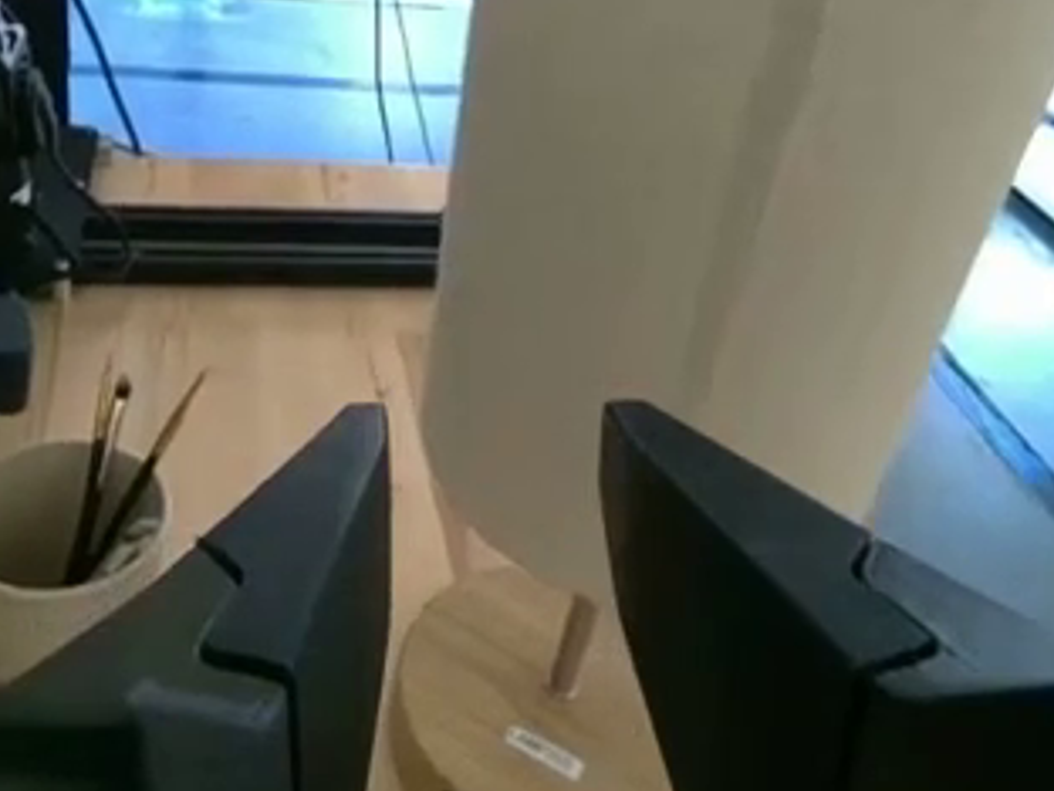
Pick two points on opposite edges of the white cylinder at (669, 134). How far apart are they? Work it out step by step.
Actual size ≈ 13.9 cm
Edges: (463, 108), (1010, 177)
Size in the image = √((1010 - 463)² + (177 - 108)²) = 551 px
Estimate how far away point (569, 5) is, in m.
0.256
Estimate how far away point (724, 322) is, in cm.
26.9
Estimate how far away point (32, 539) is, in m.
0.446
